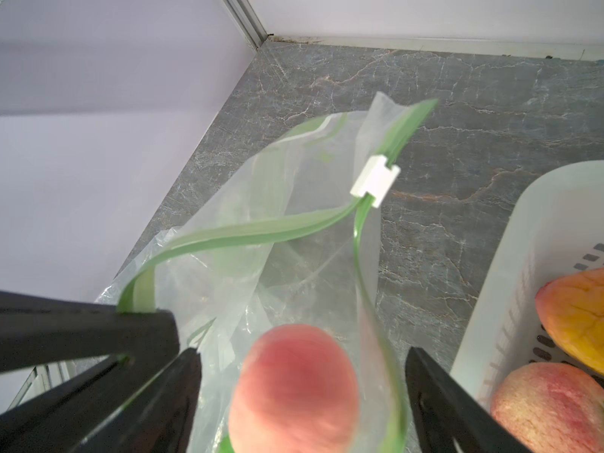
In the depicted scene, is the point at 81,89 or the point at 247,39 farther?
the point at 247,39

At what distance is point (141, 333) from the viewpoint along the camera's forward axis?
86mm

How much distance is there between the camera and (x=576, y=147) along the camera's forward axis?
23.4 centimetres

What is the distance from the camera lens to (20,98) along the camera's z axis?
0.364 metres

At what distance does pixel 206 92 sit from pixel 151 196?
0.239 metres

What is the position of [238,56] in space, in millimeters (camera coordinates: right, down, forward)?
(-143, -356, 560)

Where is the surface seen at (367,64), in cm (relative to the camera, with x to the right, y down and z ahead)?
(9.9, -23.1, 38.2)

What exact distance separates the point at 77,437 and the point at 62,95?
51.1cm

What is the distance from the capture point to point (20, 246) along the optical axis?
16.61 inches

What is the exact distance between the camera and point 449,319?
236 mm

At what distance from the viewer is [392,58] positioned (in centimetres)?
36.4

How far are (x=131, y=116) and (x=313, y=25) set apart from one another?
1.224ft

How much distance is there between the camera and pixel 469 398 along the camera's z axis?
0.071 metres

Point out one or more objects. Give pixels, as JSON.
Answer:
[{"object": "peach", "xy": [293, 392]}, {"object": "bag", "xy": [289, 188]}]

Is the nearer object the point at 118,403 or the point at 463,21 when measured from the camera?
the point at 118,403

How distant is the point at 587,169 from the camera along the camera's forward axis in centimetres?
14.2

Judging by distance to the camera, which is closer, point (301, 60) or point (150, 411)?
point (150, 411)

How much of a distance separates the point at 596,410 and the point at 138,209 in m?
0.643
